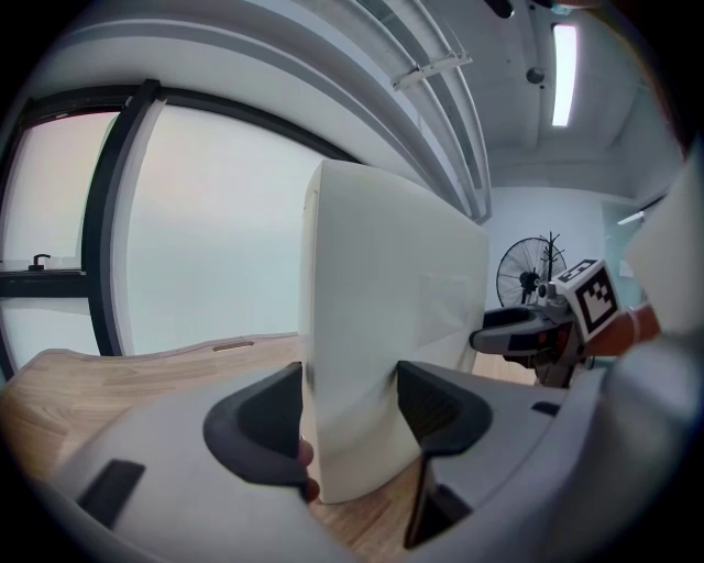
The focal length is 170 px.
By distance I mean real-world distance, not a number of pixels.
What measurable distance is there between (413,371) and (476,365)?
52.7 cm

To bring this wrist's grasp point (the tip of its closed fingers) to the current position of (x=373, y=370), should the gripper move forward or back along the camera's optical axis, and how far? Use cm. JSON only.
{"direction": "back", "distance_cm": 2.0}

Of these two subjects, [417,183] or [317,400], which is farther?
[417,183]

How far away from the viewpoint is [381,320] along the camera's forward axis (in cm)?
9.1

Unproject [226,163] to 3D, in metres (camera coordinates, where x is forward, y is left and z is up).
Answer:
(0.591, 0.607, 0.571)

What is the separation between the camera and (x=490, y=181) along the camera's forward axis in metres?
1.34

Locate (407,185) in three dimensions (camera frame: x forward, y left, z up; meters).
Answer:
(0.097, -0.037, 0.062)

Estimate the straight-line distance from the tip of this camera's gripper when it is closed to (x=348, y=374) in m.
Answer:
0.03

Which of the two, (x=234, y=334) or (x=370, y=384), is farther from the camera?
(x=234, y=334)

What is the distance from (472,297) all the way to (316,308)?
0.470 ft

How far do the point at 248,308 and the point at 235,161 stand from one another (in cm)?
76.1

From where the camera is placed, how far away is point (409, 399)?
3.06 inches

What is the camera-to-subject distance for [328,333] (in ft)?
0.25

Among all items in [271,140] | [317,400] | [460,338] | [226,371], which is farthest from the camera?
[271,140]

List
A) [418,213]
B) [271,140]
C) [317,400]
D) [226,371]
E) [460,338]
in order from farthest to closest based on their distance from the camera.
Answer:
1. [271,140]
2. [226,371]
3. [460,338]
4. [418,213]
5. [317,400]

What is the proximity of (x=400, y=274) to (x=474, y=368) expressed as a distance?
1.700ft

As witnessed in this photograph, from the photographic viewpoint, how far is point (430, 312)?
4.28 inches

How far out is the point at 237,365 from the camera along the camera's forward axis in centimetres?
34.0

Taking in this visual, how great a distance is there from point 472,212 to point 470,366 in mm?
3028

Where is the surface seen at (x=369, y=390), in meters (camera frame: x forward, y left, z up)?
(0.089, -0.011, -0.067)

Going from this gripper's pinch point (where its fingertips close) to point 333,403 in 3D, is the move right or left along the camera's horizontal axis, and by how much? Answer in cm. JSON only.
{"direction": "left", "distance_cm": 1.7}

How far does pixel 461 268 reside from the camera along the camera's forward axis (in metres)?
0.12

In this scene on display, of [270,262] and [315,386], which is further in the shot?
[270,262]

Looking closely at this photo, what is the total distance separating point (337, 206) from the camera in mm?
75

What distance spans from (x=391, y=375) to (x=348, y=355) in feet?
0.12

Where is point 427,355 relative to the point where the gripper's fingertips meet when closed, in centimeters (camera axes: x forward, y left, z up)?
(0.0, -4.8, -0.2)

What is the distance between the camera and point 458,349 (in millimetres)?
129
